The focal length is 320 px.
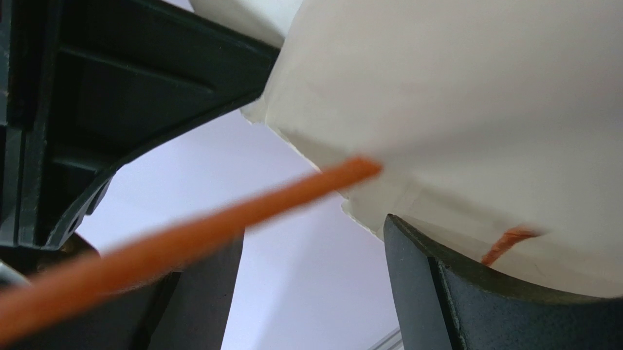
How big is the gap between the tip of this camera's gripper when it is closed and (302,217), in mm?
602

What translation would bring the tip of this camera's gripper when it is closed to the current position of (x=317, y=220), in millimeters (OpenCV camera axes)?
(3, 82, 604)

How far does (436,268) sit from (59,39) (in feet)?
0.42

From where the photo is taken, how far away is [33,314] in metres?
0.04

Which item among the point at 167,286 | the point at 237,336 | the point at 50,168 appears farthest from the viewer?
the point at 237,336

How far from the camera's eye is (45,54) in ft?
0.31

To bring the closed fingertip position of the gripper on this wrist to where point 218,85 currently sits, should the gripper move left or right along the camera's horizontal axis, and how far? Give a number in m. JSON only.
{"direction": "left", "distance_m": 0.038}

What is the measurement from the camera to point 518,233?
148mm

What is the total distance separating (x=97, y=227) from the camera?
0.66 m

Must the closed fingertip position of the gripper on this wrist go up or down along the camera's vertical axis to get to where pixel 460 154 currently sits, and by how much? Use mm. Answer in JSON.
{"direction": "up", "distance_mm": 30}

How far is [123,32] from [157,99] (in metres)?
0.02

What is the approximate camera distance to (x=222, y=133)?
2.229 ft

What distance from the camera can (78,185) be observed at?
0.12 m

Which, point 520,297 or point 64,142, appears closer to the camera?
point 520,297

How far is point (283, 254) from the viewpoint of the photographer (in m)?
0.75

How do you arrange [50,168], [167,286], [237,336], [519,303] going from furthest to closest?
[237,336], [50,168], [167,286], [519,303]

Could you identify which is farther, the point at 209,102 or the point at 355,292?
the point at 355,292

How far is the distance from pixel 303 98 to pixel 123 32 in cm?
7.1

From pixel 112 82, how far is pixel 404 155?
12.3cm

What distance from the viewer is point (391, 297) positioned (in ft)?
2.70

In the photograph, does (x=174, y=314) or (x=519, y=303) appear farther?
(x=174, y=314)

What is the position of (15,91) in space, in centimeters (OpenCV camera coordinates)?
(-8.7, -2.5, 9.1)

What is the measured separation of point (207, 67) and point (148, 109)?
0.090 ft

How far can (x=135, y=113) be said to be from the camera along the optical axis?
0.393ft

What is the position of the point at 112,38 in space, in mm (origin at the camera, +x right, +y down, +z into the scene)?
(-70, -48, 107)

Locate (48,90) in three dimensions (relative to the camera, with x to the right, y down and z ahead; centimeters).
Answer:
(-8.4, -2.8, 9.9)

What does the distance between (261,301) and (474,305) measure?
2.491 feet
